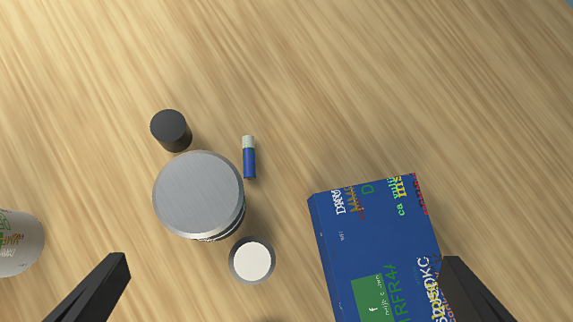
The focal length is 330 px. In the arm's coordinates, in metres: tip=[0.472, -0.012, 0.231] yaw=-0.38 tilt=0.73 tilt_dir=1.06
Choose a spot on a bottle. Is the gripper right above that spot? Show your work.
Bottle: at (252, 260)
Spot straight below the gripper: (262, 255)
Gap right in the image: about -0.008 m
Gap up in the image: about -0.004 m
Image right, in the arm's axes = (cos(yaw), sin(yaw)) = (cos(-0.38), sin(-0.38)) = (0.929, -0.371)
Image up, in the arm's axes = (-sin(yaw), cos(yaw)) = (0.371, 0.929)
Move = gap right * image right + gap up * image up = -0.008 * (0.929, -0.371) + (-0.004) * (0.371, 0.929) = (-0.009, -0.001) m
New position = tip + move = (0.472, -0.012) + (-0.009, -0.001) = (0.463, -0.013) m
Length of the move = sqrt((-0.009)^2 + (-0.001)^2) = 0.009 m
Lined up (within 0.02 m)? 0.009 < 0.02, so yes
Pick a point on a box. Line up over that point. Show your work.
Box: at (380, 252)
Spot straight below the gripper: (262, 255)
Gap right in the image: about 0.120 m
Gap up in the image: about 0.003 m
Image right, in the arm's axes = (cos(yaw), sin(yaw)) = (cos(-0.38), sin(-0.38)) = (0.929, -0.371)
Image up, in the arm's axes = (-sin(yaw), cos(yaw)) = (0.371, 0.929)
Move = gap right * image right + gap up * image up = 0.120 * (0.929, -0.371) + 0.003 * (0.371, 0.929) = (0.113, -0.042) m
New position = tip + move = (0.472, -0.012) + (0.113, -0.042) = (0.585, -0.054) m
Length of the move = sqrt(0.113^2 + (-0.042)^2) = 0.121 m
Lined up before moving (within 0.02 m)? 0.121 >= 0.02, so no
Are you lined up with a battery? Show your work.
Battery: at (249, 157)
Spot straight below the gripper: (262, 255)
Gap right in the image: about -0.014 m
Gap up in the image: about 0.106 m
Image right, in the arm's axes = (cos(yaw), sin(yaw)) = (cos(-0.38), sin(-0.38)) = (0.929, -0.371)
Image up, in the arm's axes = (-sin(yaw), cos(yaw)) = (0.371, 0.929)
Move = gap right * image right + gap up * image up = -0.014 * (0.929, -0.371) + 0.106 * (0.371, 0.929) = (0.026, 0.104) m
New position = tip + move = (0.472, -0.012) + (0.026, 0.104) = (0.498, 0.092) m
Length of the move = sqrt(0.026^2 + 0.104^2) = 0.107 m
Lined up (within 0.02 m)? 0.107 >= 0.02, so no
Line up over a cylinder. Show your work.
Cylinder: at (171, 131)
Spot straight below the gripper: (262, 255)
Gap right in the image: about -0.098 m
Gap up in the image: about 0.126 m
Image right, in the arm's axes = (cos(yaw), sin(yaw)) = (cos(-0.38), sin(-0.38)) = (0.929, -0.371)
Image up, in the arm's axes = (-sin(yaw), cos(yaw)) = (0.371, 0.929)
Move = gap right * image right + gap up * image up = -0.098 * (0.929, -0.371) + 0.126 * (0.371, 0.929) = (-0.044, 0.153) m
New position = tip + move = (0.472, -0.012) + (-0.044, 0.153) = (0.428, 0.141) m
Length of the move = sqrt((-0.044)^2 + 0.153^2) = 0.159 m
Lined up before moving (within 0.02 m)? 0.159 >= 0.02, so no
